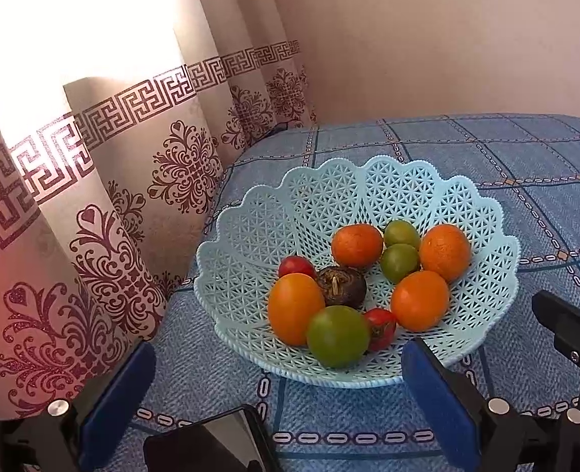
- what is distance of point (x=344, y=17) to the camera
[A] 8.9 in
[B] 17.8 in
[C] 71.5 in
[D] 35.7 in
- D
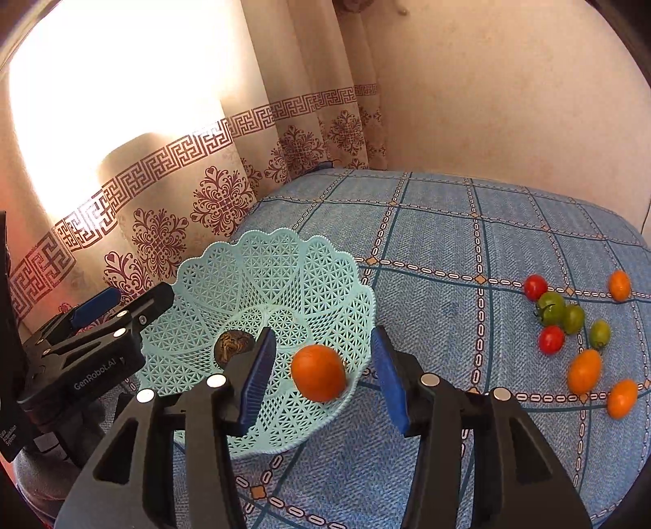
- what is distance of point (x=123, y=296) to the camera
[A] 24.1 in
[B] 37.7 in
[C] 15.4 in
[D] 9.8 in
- D
